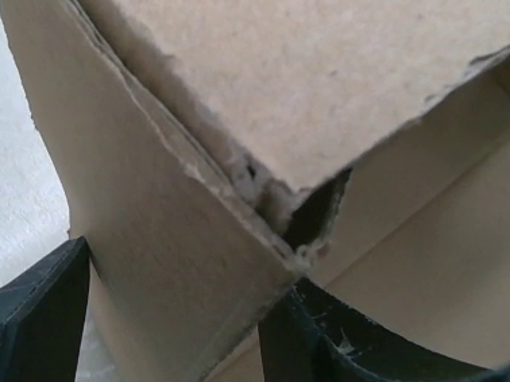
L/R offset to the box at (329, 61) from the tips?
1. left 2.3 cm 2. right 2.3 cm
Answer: 2
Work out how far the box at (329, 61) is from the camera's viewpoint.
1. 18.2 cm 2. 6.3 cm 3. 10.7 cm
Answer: 2
